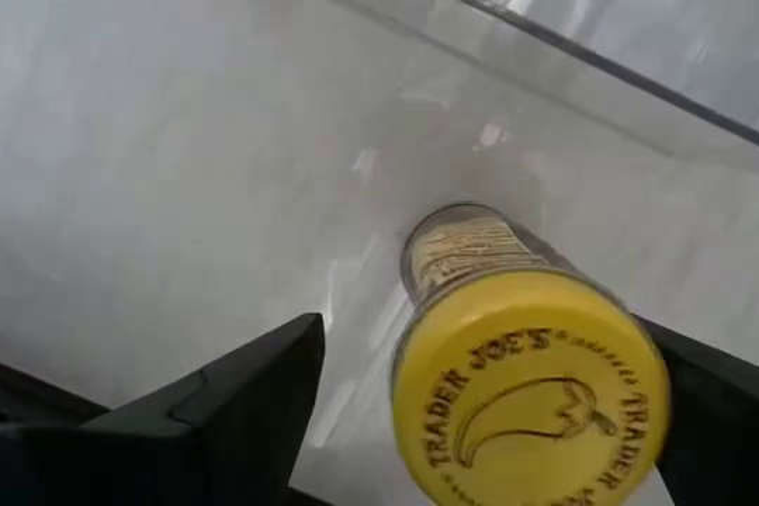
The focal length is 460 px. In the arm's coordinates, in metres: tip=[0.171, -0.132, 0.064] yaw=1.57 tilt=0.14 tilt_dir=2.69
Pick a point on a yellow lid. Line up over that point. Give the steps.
Yellow lid: at (532, 381)
Spot straight below the gripper: (472, 336)
Gap right in the picture ≈ 0.006 m
Gap up in the picture ≈ 0.006 m, after correcting for the viewing angle (in raw pixels, the point is below the landing spot)
Picture right, in the arm's axes = (cos(yaw), sin(yaw)) = (cos(1.57), sin(1.57)) = (0.001, 1.000)
Picture up, in the arm's axes = (-sin(yaw), cos(yaw)) = (-1.000, 0.001)
Move = gap right × picture right + gap up × picture up = 0.006 × (0.001, 1.000) + 0.006 × (-1.000, 0.001) = (-0.006, 0.006) m
New position = tip + move = (0.171, -0.132) + (-0.006, 0.006) = (0.165, -0.126) m
Distance to move = √((-0.006)² + 0.006²) = 0.008 m
Lined up before moving (within 0.02 m)? 0.008 < 0.02, so yes
